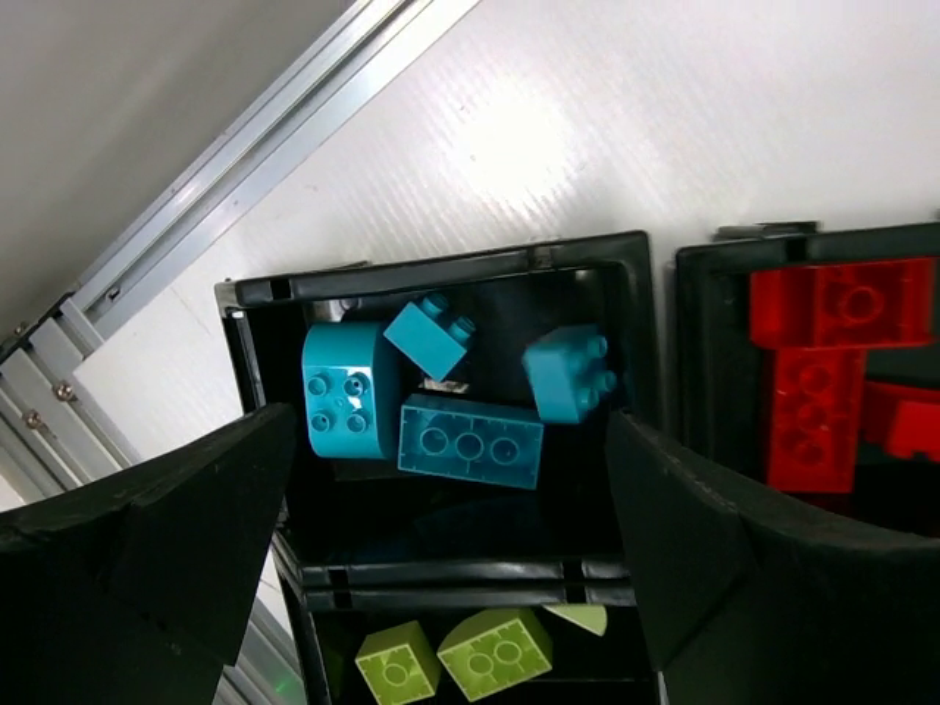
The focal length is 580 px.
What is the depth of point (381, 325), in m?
0.251
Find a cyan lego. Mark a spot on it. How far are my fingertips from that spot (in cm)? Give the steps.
Where the fingertips would meet: at (446, 422), depth ≈ 14.9 cm
Cyan lego: at (458, 439), depth ≈ 25.7 cm
Forward = object depth − fingertip depth = 25.7 − 14.9 = 10.8 cm
Right of the fingertips ≈ 0.1 cm
Down from the fingertips ≈ 2.0 cm
Total distance = √(forward² + right² + down²) = √(10.8² + 0.1² + 2.0²) = 11.0 cm
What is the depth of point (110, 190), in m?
0.295
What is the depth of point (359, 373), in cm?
24.1
